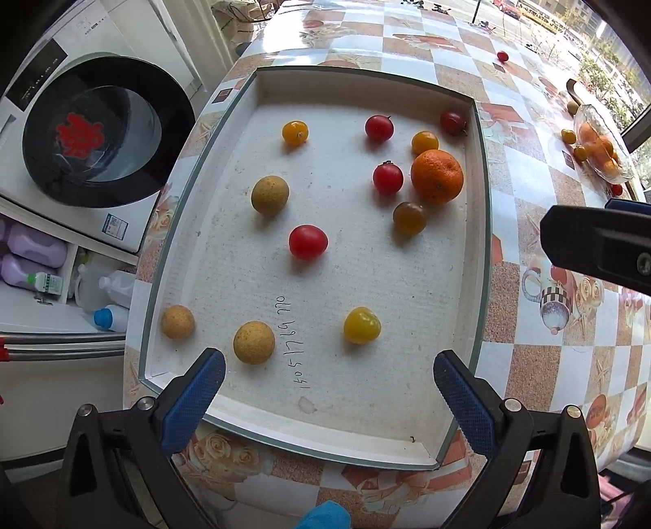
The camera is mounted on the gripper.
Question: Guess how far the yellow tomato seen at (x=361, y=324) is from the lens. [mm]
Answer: About 144 mm.

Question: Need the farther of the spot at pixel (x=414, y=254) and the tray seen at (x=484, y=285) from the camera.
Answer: The spot at pixel (x=414, y=254).

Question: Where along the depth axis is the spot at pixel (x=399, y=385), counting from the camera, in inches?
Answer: About 6.0 in.

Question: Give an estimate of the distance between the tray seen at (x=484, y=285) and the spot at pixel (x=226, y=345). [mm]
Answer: About 176 mm.

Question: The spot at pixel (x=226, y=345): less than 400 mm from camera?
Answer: Yes.

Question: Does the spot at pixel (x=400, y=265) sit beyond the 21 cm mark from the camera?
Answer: No.

